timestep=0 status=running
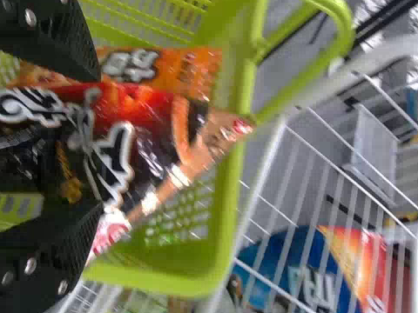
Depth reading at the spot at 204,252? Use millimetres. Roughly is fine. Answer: Around 280 mm.
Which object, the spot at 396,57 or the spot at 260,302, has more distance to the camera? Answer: The spot at 260,302.
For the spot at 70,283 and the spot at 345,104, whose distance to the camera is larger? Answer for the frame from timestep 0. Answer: The spot at 345,104.
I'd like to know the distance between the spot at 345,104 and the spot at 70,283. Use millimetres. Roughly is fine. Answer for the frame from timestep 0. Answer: Around 2343 mm.
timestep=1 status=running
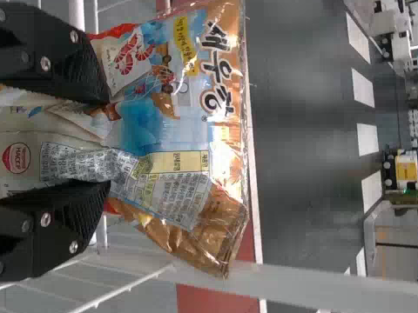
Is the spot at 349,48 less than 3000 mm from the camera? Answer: Nope.
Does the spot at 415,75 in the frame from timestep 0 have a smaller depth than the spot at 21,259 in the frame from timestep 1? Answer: Nope.
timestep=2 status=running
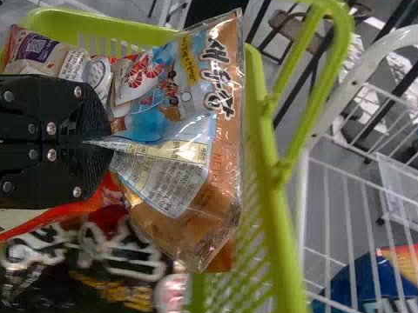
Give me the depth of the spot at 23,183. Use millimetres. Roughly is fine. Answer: Around 125 mm.
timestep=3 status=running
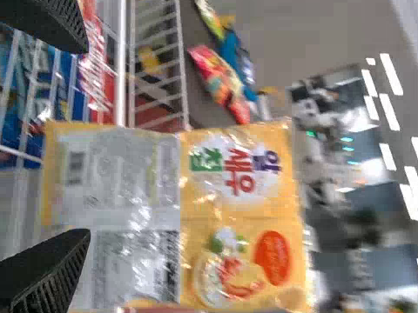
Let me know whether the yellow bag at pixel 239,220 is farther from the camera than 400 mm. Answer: Nope.
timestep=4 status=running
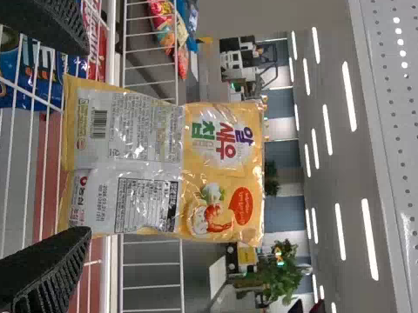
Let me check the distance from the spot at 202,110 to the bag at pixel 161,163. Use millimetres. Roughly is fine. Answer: Around 81 mm.
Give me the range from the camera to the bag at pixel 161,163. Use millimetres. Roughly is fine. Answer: Around 373 mm.
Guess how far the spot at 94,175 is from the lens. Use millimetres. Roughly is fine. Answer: Around 348 mm.
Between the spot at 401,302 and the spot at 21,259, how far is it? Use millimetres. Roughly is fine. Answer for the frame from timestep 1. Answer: Around 162 mm.
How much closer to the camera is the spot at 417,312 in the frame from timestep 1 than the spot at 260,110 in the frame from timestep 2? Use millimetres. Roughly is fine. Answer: 163 mm.
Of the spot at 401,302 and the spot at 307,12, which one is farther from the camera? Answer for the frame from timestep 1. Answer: The spot at 307,12.
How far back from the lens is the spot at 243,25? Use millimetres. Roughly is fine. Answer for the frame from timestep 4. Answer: Around 2363 mm.
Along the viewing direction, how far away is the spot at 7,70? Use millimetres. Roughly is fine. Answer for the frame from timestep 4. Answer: Around 420 mm.
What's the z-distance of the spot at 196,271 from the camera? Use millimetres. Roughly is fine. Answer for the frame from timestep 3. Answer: Around 281 mm.
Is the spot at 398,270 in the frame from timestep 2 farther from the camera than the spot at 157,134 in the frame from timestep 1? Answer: Yep.
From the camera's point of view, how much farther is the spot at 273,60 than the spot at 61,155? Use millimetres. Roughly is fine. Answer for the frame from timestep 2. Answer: Around 2658 mm.
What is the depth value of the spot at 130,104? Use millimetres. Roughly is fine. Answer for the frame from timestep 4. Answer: Around 373 mm.
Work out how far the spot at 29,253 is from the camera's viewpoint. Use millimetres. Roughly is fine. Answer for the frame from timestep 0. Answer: Around 116 mm.
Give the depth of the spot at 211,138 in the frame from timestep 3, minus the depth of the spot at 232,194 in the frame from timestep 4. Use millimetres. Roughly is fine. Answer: -85 mm.
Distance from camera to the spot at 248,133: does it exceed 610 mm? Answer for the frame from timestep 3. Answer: Nope.
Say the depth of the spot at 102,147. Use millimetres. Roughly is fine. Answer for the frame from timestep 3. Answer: Around 306 mm.
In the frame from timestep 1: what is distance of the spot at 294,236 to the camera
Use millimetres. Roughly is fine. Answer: Around 3323 mm.
